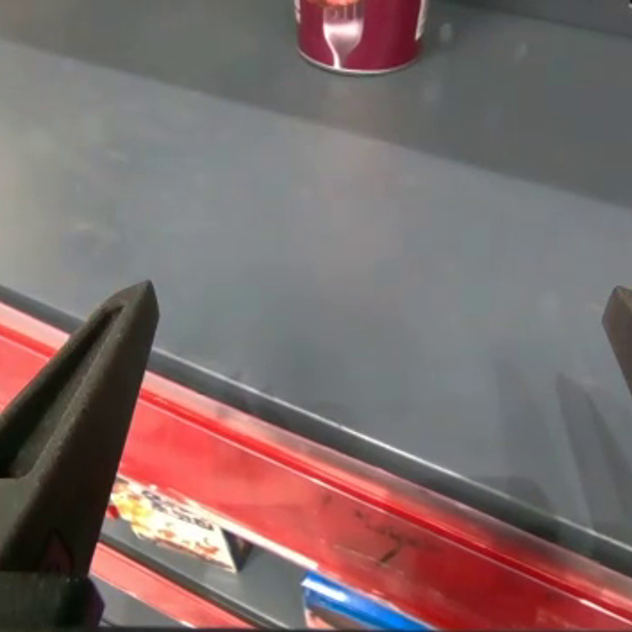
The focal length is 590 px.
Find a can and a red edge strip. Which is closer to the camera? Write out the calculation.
Can: pixel (359, 34), depth ≈ 27.1 cm
Red edge strip: pixel (475, 577), depth ≈ 15.1 cm
Compare the depths: 15.1 < 27.1
Answer: red edge strip
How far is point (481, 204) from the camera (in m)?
0.217
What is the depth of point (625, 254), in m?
0.202
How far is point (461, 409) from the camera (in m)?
0.165
